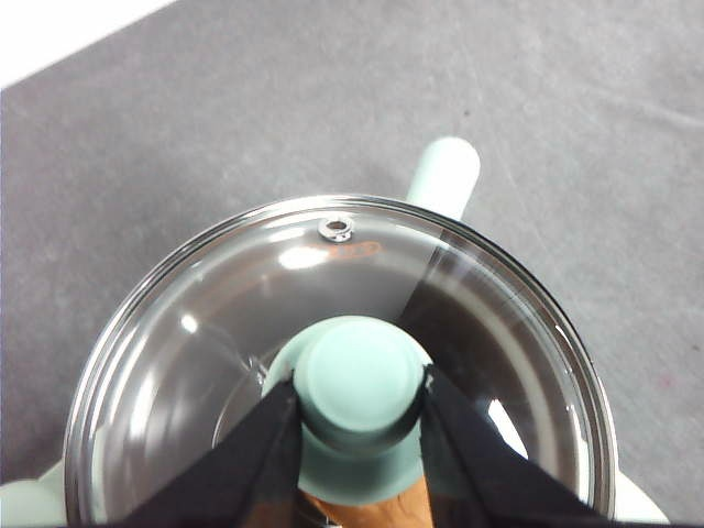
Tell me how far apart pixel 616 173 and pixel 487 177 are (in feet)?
0.358

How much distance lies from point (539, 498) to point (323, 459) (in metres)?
0.059

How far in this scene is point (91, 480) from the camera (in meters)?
0.141

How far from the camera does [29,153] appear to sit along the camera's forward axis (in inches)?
15.25

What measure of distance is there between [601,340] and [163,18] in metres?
0.468

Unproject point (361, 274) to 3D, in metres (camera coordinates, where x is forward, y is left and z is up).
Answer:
(0.187, 0.000, -0.004)

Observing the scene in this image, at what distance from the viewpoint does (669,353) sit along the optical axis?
342mm

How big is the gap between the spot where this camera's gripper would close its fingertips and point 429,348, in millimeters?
68

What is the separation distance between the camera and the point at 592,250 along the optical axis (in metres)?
0.379

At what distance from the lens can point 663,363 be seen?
33.8 centimetres

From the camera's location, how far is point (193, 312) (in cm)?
17.1

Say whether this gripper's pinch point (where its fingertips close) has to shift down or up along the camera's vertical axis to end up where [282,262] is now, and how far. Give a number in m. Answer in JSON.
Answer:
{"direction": "up", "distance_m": 0.030}

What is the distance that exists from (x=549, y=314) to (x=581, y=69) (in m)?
0.394

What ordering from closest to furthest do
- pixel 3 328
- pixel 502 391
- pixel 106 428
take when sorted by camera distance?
pixel 106 428 → pixel 502 391 → pixel 3 328

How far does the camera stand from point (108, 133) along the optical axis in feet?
1.316

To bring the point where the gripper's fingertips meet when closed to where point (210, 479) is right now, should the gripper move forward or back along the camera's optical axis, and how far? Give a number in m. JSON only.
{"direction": "back", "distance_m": 0.046}

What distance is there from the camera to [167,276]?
16.8 cm

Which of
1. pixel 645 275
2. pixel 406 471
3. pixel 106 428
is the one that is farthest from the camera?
pixel 645 275

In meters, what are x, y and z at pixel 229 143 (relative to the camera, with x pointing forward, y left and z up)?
(0.405, 0.106, 0.098)

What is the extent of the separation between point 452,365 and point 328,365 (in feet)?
0.261

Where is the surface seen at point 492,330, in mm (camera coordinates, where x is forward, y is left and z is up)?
(176, -46, -23)

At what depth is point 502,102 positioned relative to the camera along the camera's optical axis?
0.448 metres

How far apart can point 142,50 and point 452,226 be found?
15.52 inches

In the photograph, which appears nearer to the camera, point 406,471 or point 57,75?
point 406,471

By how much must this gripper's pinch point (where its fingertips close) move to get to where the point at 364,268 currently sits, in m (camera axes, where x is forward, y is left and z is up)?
(0.063, -0.001, 0.028)

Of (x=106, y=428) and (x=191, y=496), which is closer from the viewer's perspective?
(x=191, y=496)
